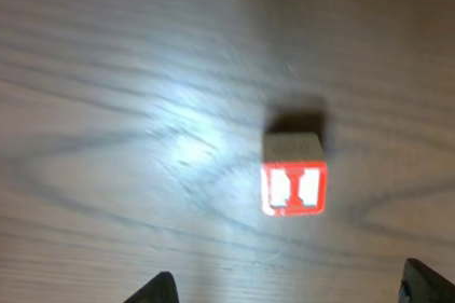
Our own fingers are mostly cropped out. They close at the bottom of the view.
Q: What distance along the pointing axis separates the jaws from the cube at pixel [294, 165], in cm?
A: roughly 7.0 centimetres
